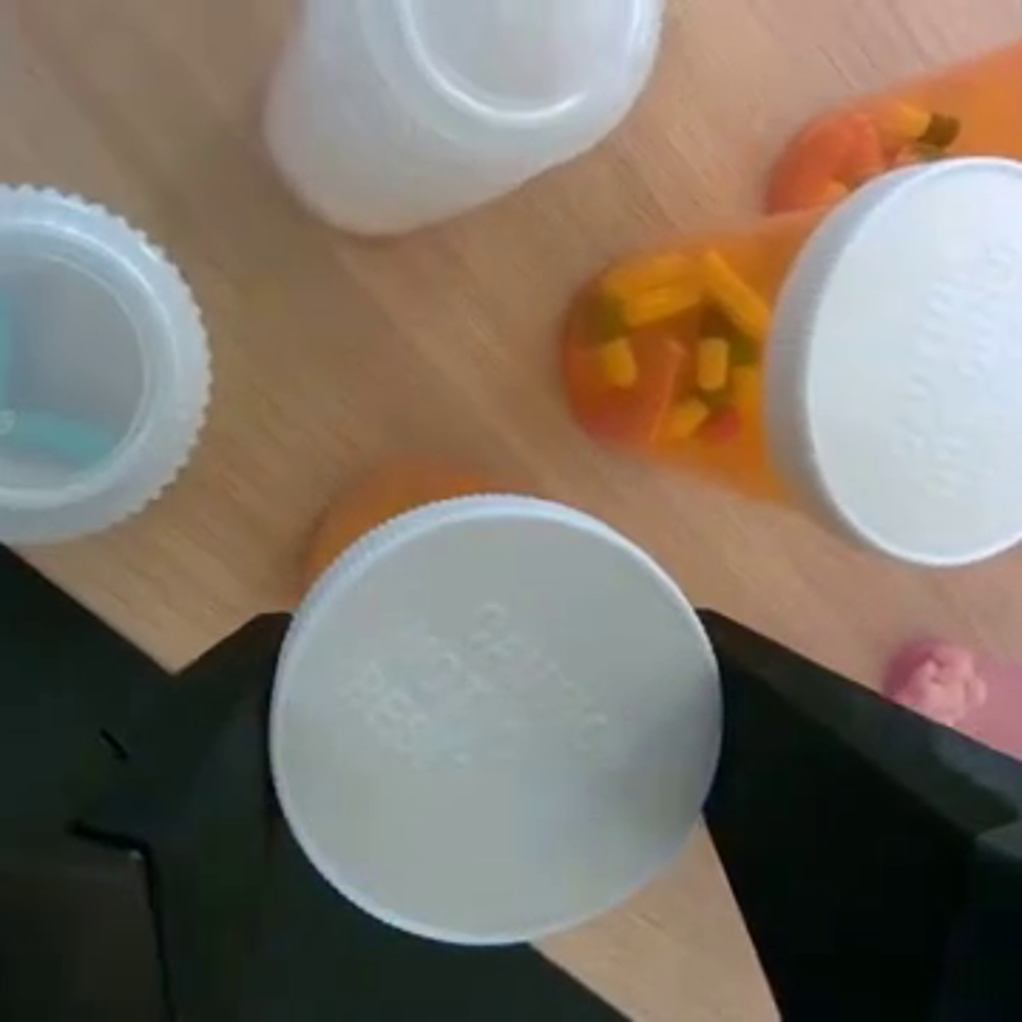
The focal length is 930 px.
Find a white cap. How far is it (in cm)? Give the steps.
Position in the image: (498, 725)
Opposite edges: (273, 721), (719, 721)
Span in pixels = 719 − 273 = 446 px
True span ≈ 4.5 cm
Depth = focal length × true span ÷ span in pixels = 930 × 4.5 ÷ 446 = 9.4 cm
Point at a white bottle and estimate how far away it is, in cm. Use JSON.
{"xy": [441, 97], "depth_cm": 8.9}
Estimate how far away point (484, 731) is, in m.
0.09
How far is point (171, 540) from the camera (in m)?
0.15
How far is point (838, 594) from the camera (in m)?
0.18
